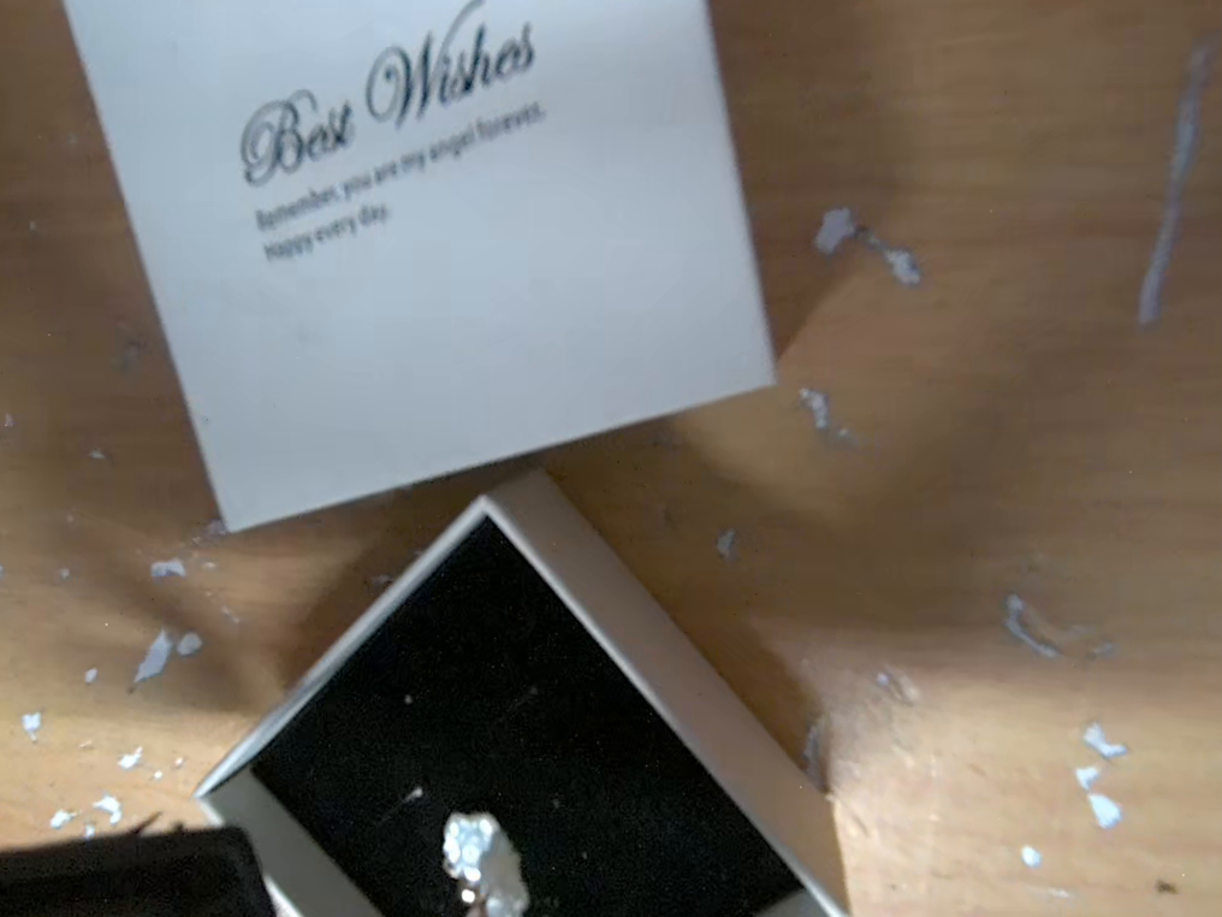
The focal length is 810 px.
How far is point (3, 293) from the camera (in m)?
0.162
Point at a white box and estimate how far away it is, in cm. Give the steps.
Position in the image: (445, 248)
Edge pixels: (126, 207), (712, 48)
Size in the image = √((712 − 126)² + (207 − 48)²) = 607 px
Real size ≈ 7.7 cm
Distance from the camera = focal length × real size / size in the image = 810 × 7.7 / 607 = 10.3 cm
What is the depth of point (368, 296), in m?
0.104
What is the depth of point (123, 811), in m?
0.185
